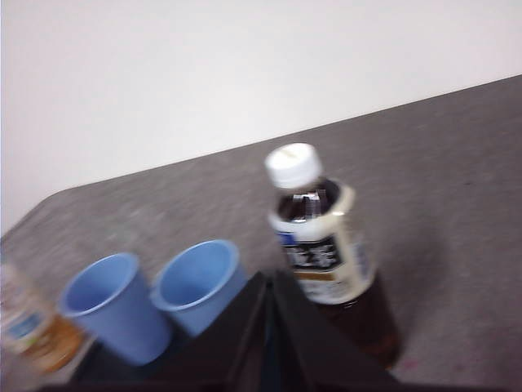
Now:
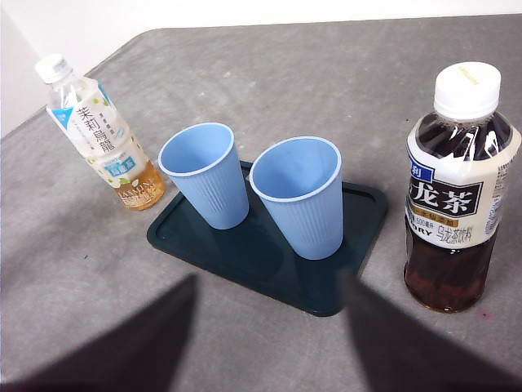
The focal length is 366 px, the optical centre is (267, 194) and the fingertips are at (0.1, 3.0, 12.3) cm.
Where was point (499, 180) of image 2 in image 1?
[347, 228]
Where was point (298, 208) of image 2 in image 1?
[206, 308]
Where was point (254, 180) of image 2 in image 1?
[163, 294]
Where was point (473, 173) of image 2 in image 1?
[323, 226]
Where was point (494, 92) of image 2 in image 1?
[310, 160]
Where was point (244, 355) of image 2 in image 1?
out of view
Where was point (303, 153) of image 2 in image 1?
[203, 257]
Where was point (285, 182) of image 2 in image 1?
[194, 289]
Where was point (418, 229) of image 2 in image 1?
[310, 295]
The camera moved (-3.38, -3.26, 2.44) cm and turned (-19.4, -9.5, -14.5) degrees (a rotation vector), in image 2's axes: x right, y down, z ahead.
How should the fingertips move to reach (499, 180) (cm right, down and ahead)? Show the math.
Match in image 1: (347, 228)
Lens distortion: small
Without the rotation = (347, 228) rotated by (19.4, 9.5, 14.5) degrees = (420, 131)
Disparity in x = 420 − 499 = -79 px
Pixels from centre = 420 − 267 = 153 px
Depth = (focal length × move right − pixels from centre × move ahead) ÷ disparity = (366 × (-3.38) − 153 × 2.44) ÷ (-79) = (-1237.08 − 373.32) ÷ (-79) = -1610.4 ÷ (-79) = 20.4 cm
Right of the camera = (x − centre x) × depth ÷ focal length = (499 − 267) × 20.4 ÷ 366 = 12.9 cm
Down from the camera = (y − centre y) × depth ÷ focal length = (180 − 194) × 20.4 ÷ 366 = -0.8 cm
Offset = (right, down, depth) − fingertips = (12.9, -0.8, 20.4) − (0.1, 3.0, 12.3) = (12.8, -3.8, 8.1) cm
Between the fingers? no
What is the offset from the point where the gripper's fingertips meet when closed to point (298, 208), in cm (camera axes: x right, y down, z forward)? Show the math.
Match in image 1: (206, 308)
Lens distortion: small
Without the rotation = (206, 308) rotated by (19.4, 9.5, 14.5) degrees = (259, 171)
Disparity in x = 259 − 298 = -39 px
Pixels from centre = 259 − 267 = -8 px
Depth = (focal length × move right − pixels from centre × move ahead) ÷ disparity = (366 × (-3.38) − (-8) × 2.44) ÷ (-39) = (-1237.08 − (-19.52)) ÷ (-39) = -1217.56 ÷ (-39) = 31.2 cm
Right of the camera = (x − centre x) × depth ÷ focal length = (298 − 267) × 31.2 ÷ 366 = 2.6 cm
Down from the camera = (y − centre y) × depth ÷ focal length = (208 − 194) × 31.2 ÷ 366 = 1.2 cm
Offset = (right, down, depth) − fingertips = (2.6, 1.2, 31.2) − (0.1, 3.0, 12.3) = (2.5, -1.8, 18.9) cm
Between the fingers? no
